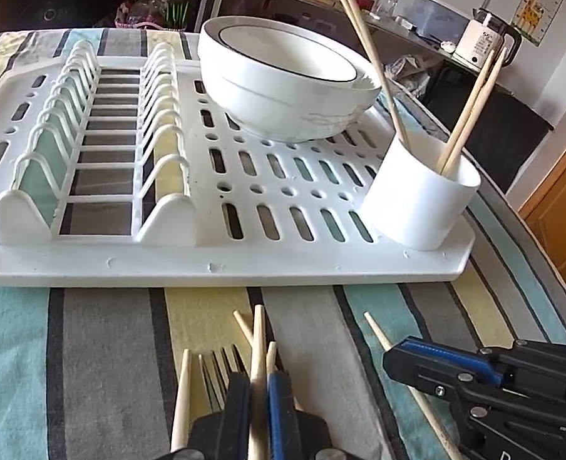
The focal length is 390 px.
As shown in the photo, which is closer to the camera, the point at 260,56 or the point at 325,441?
the point at 325,441

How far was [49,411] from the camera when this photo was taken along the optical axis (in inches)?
4.85

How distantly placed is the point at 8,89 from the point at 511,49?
1.520m

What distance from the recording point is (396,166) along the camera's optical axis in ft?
0.802

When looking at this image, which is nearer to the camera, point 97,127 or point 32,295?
point 32,295

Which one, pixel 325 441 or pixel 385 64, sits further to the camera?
pixel 385 64

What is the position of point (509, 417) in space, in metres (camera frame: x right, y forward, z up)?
(0.087, 0.114, -0.066)

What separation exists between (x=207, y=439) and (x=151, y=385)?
3.09 inches

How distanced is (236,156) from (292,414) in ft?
0.725

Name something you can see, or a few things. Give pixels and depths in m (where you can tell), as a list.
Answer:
- bowls (288, 72): 0.240 m
- fork (222, 367)

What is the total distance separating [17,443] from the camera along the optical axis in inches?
4.24

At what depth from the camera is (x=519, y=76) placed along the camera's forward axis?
1.667m

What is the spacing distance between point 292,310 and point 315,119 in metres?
0.144

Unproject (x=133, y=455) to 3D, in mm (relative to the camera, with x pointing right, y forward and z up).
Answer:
(-58, 124, -87)

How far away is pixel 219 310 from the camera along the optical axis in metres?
0.188

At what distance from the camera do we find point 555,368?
0.481 feet

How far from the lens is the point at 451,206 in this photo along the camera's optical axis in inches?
9.35

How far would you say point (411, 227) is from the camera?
25.2 centimetres
